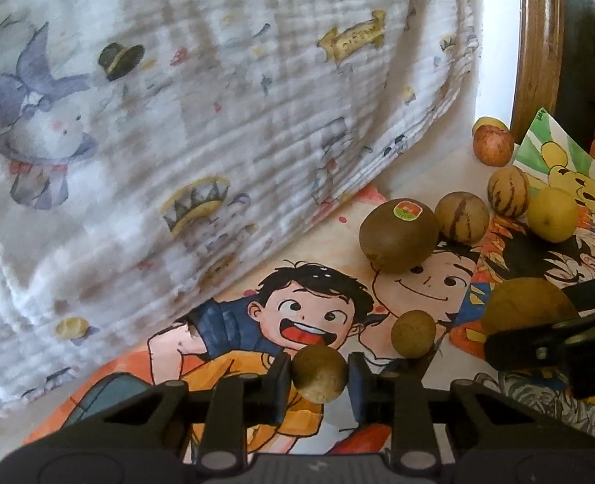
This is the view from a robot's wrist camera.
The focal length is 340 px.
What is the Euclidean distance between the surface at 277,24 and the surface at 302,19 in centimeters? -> 1.9
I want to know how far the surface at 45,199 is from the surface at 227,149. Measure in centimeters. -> 8.5
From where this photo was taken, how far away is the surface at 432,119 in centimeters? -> 32.7
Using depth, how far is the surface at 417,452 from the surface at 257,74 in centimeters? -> 16.0
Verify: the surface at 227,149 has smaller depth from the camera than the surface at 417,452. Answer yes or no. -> no
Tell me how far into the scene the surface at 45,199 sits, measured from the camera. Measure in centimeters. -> 10.0
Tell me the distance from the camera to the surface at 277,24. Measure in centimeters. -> 14.3
